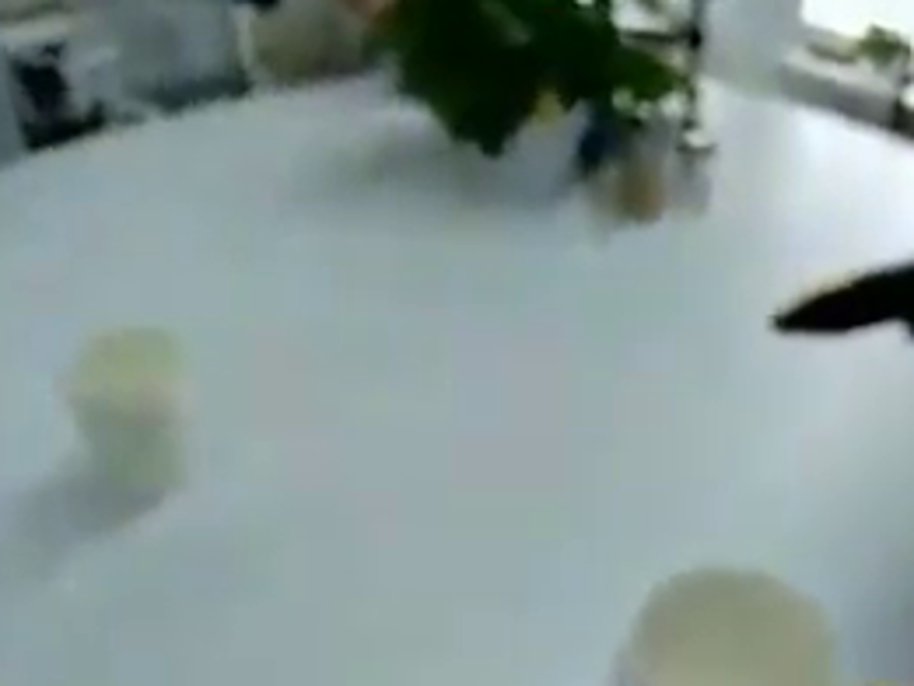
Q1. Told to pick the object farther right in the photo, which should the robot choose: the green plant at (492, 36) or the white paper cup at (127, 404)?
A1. The green plant

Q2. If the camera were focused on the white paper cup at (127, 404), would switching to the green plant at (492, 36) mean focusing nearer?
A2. No

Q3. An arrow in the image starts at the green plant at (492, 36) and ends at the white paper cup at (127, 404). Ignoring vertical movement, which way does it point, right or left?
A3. Left

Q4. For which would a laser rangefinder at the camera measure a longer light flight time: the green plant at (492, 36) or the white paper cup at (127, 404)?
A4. The green plant

